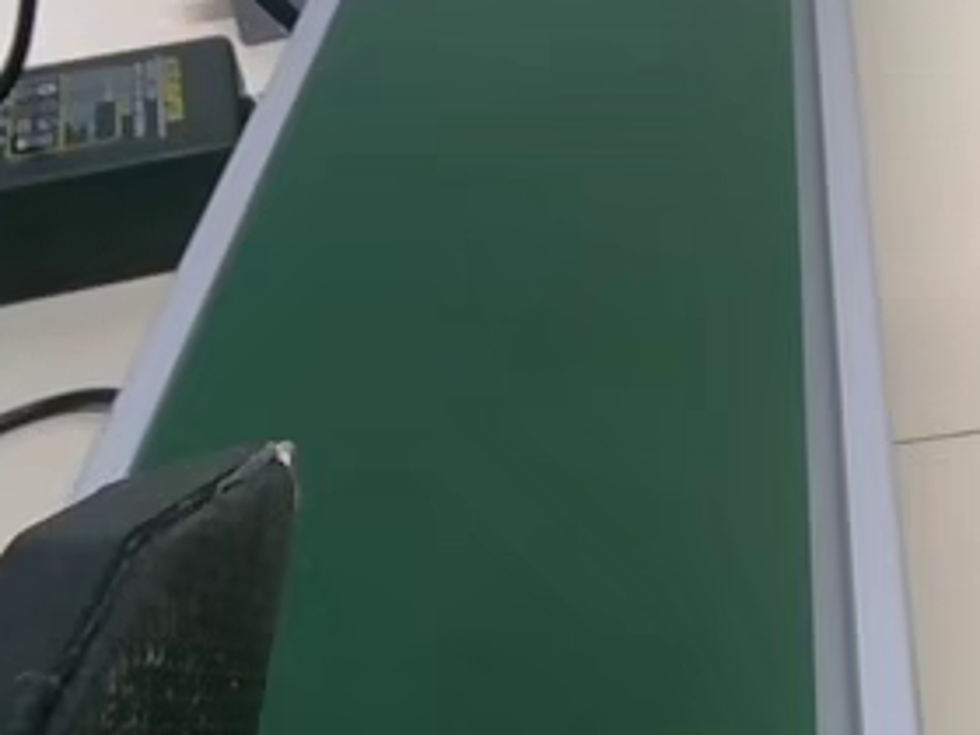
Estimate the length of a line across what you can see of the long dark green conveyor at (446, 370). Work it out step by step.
True size ≈ 8.2 cm
Edges: (176, 372), (802, 369)
Apparent size = √((802 − 176)² + (372 − 369)²) = 626 px
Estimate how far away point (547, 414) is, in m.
0.17
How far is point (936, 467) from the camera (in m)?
0.26
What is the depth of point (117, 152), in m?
0.30
